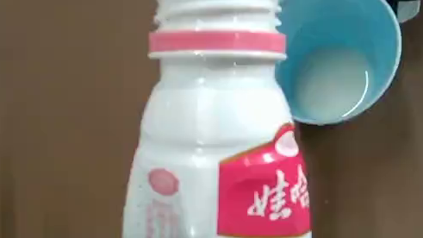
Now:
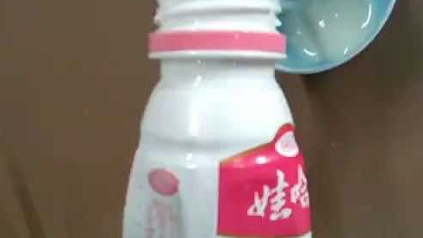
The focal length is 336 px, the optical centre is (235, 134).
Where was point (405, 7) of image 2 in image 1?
[399, 89]
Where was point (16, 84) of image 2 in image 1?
[32, 97]
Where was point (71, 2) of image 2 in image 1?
[106, 34]
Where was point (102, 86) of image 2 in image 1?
[115, 112]
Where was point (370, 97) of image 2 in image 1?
[362, 162]
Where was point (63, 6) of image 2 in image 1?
[97, 36]
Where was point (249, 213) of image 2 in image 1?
moved
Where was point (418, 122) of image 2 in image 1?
[402, 191]
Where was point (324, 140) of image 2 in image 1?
[315, 195]
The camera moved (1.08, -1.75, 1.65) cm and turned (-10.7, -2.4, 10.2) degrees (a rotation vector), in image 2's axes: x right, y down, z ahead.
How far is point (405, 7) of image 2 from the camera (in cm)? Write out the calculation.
In image 1: (399, 89)
Lens distortion: small
With the camera's turn undone = (399, 89) rotated by (10.7, 2.4, -10.2) degrees = (409, -11)
Disparity in y = -11 - 7 = -18 px
Pixels from centre = -11 - 134 = -145 px
Depth = (focal length * move down - pixels from centre * move ahead) / disparity = (336 * (-1.75) - (-145) * 1.65) / (-18) = (-588 - (-239.25)) / (-18) = -348.75 / (-18) = 19.4 cm
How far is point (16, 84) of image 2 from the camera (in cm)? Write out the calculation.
In image 1: (32, 97)
Lens distortion: small
With the camera's turn undone = (32, 97) rotated by (10.7, 2.4, -10.2) degrees = (36, 70)
Disparity in x = 36 - 16 = 20 px
Pixels from centre = 36 - 235 = -199 px
Depth = (focal length * move right - pixels from centre * move ahead) / disparity = (336 * 1.08 - (-199) * 1.65) / 20 = (362.88 - (-328.35)) / 20 = 691.23 / 20 = 34.6 cm
